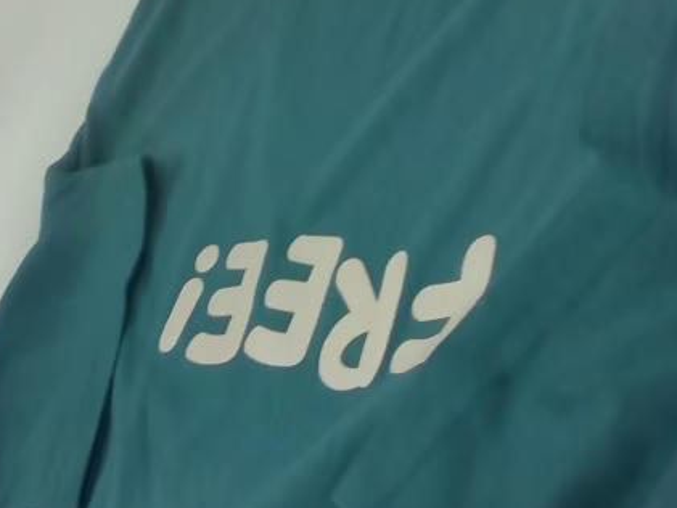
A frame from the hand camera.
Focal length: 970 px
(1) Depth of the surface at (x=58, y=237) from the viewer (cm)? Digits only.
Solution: 50.9
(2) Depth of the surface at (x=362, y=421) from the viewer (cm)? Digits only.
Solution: 30.7
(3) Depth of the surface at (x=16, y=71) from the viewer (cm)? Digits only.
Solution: 75.9
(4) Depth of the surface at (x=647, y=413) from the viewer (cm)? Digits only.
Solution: 24.5
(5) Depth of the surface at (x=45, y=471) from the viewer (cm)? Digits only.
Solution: 43.4
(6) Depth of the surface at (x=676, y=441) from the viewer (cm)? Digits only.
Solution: 23.8
